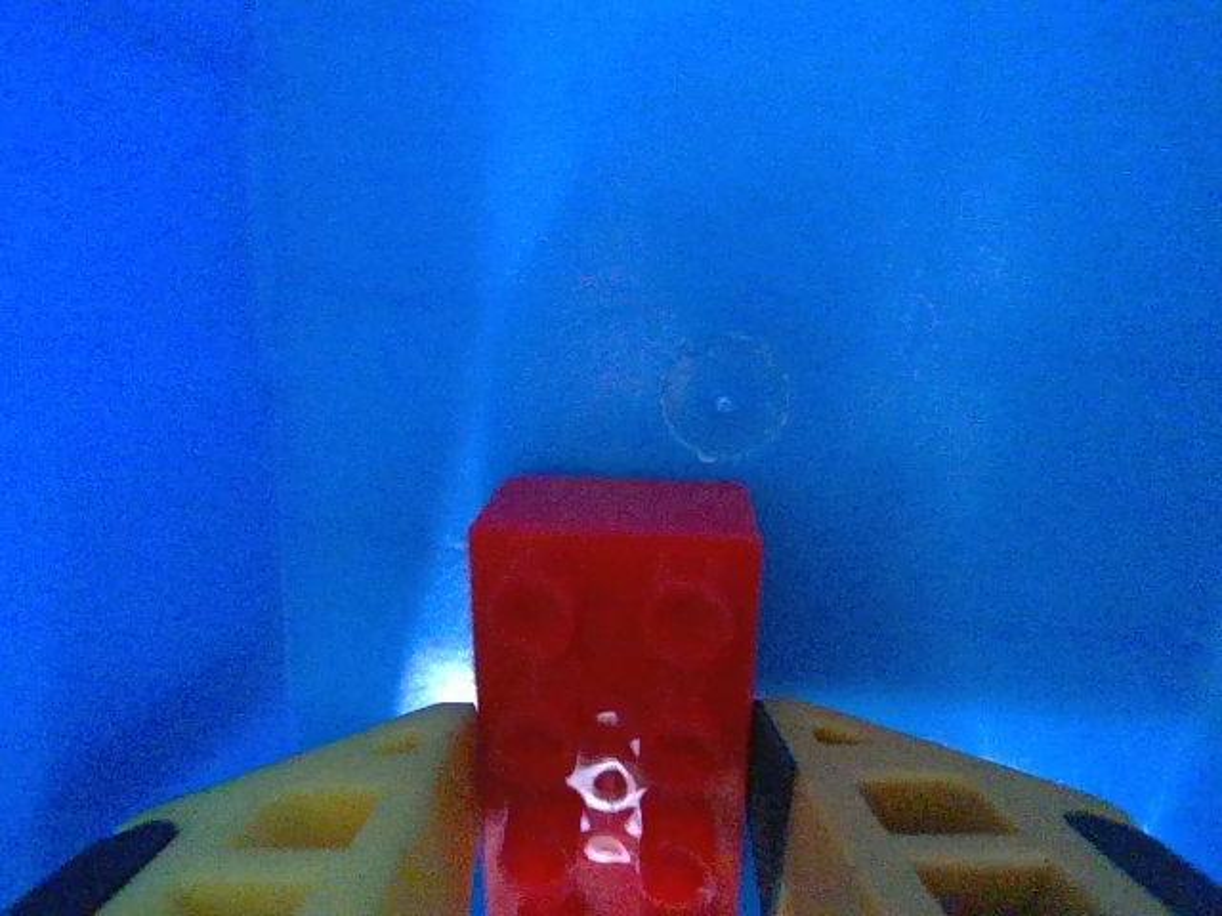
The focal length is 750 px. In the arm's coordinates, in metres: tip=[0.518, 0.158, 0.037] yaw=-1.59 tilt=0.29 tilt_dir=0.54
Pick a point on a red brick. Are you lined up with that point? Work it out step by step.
Red brick: pixel (615, 649)
Spot straight below the gripper: (614, 743)
Offset right in the picture ~ 0.002 m
Offset up in the picture ~ 0.017 m
Picture right, in the arm's axes = (cos(yaw), sin(yaw)) = (cos(-1.59), sin(-1.59)) = (-0.019, -1.000)
Picture up, in the arm's axes = (-sin(yaw), cos(yaw)) = (1.000, -0.019)
Move = offset right * picture right + offset up * picture up = 0.002 * (-0.019, -1.000) + 0.017 * (1.000, -0.019) = (0.017, -0.002) m
New position = tip + move = (0.518, 0.158) + (0.017, -0.002) = (0.535, 0.156) m
Distance to move = sqrt(0.017**2 + (-0.002)**2) = 0.017 m
Lined up (within 0.02 m)? 0.017 < 0.02, so yes
